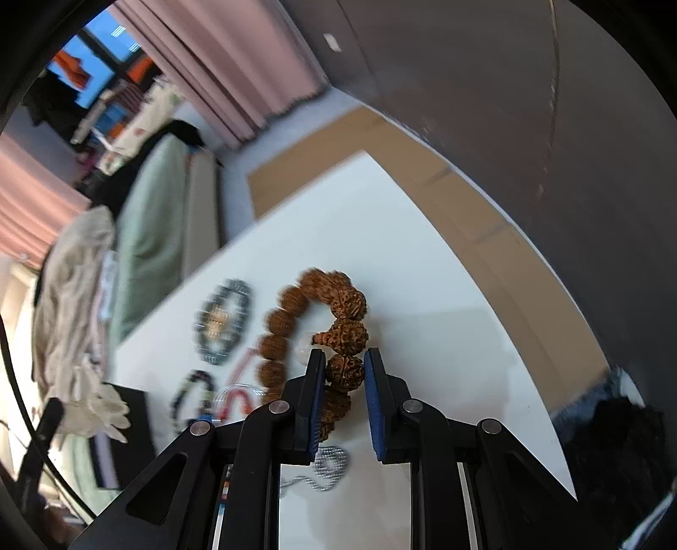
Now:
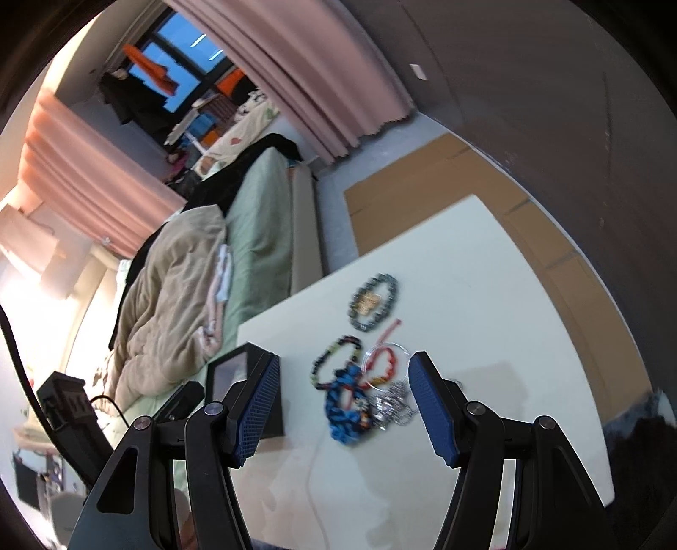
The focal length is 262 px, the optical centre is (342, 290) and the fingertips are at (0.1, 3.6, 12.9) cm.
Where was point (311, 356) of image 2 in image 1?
[168, 395]
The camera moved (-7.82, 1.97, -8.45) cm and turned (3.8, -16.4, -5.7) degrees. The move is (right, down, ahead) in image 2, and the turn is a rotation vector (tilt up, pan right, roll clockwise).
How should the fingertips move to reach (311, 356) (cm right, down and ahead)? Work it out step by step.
In image 1: (168, 395)
Lens distortion: too large to triangulate
Estimated depth ~ 32.3 cm
Right of the camera = (x - centre x) * depth / focal length = (311 - 342) * 32.3 / 262 = -3.8 cm
Down from the camera = (y - centre y) * depth / focal length = (356 - 290) * 32.3 / 262 = 8.1 cm
From the fingertips = (right, down, depth) - fingertips = (-3.8, 8.1, 32.3) - (0.1, 3.6, 12.9) = (-3.9, 4.5, 19.4) cm
Between the fingers? no
